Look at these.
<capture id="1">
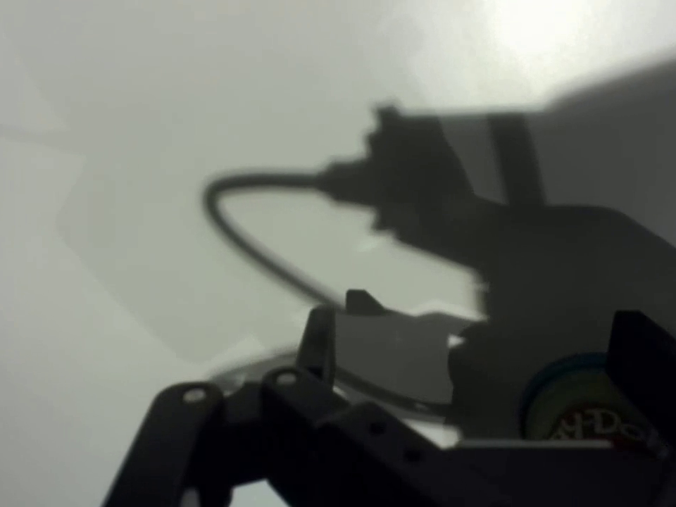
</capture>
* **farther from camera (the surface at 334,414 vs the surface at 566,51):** the surface at 566,51
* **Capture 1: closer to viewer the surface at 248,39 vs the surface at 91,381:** the surface at 248,39
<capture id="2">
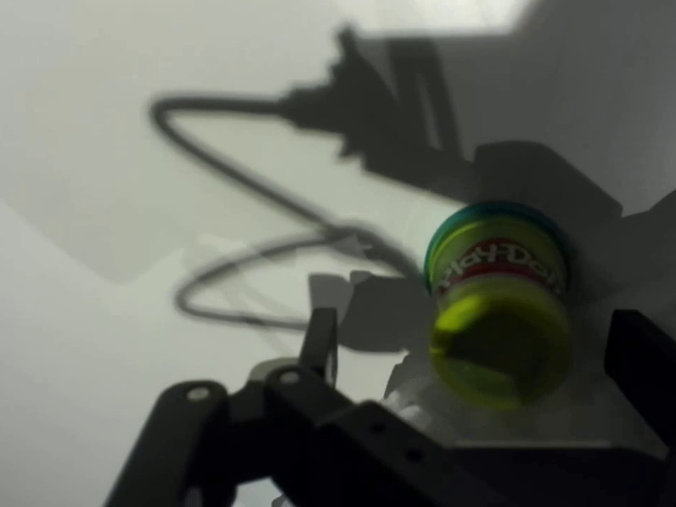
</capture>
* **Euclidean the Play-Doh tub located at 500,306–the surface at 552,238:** 5.2 centimeters
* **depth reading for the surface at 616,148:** 15.9 centimeters
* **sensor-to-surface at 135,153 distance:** 20.5 centimeters
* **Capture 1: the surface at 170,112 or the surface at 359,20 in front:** the surface at 359,20
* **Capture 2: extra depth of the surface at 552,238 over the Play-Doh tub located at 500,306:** 3.8 centimeters
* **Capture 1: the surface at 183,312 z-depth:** 22.2 centimeters
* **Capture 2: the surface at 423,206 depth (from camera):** 18.4 centimeters
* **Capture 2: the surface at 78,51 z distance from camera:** 19.4 centimeters
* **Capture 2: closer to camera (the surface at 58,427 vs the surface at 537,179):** the surface at 537,179
